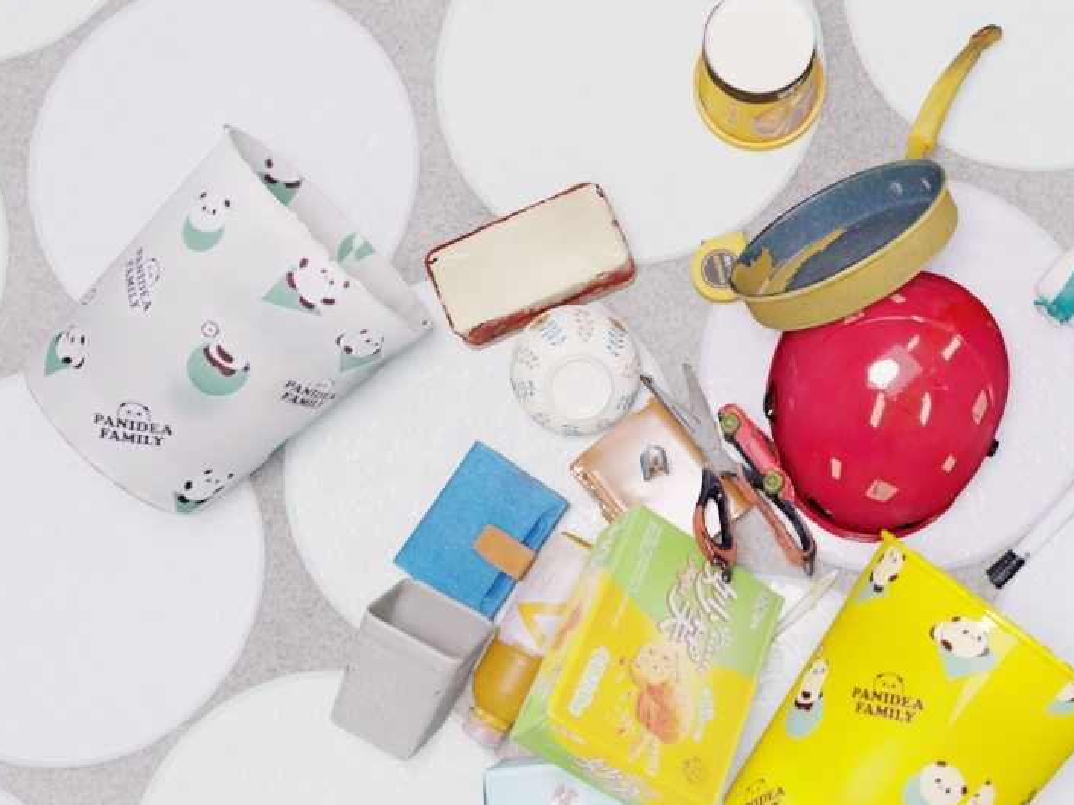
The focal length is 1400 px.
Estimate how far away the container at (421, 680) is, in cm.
116.7
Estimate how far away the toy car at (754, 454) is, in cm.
117.5
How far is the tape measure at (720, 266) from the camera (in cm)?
123.0
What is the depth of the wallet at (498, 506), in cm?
121.3
